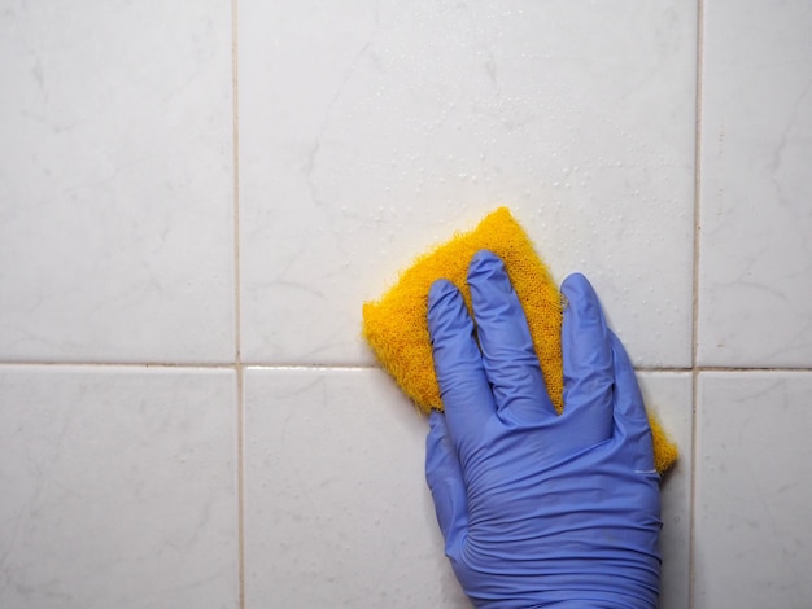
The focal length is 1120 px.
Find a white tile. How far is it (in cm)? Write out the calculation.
Location: (378, 494)
Edge pixels: (245, 490), (685, 494)
Apparent size = √((685 - 245)² + (494 - 490)²) = 440 px
Physical size ≈ 19.8 cm
Depth = focal length × physical size / apparent size = 1120 × 19.8 / 440 = 50.4 cm
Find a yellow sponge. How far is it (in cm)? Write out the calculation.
Location: (452, 264)
Edge pixels: (389, 290), (675, 446)
Apparent size = √((675 - 389)² + (446 - 290)²) = 326 px
Physical size ≈ 14.2 cm
Depth = focal length × physical size / apparent size = 1120 × 14.2 / 326 = 48.8 cm
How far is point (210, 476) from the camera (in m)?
0.506
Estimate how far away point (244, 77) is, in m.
0.498
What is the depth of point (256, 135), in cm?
49.9
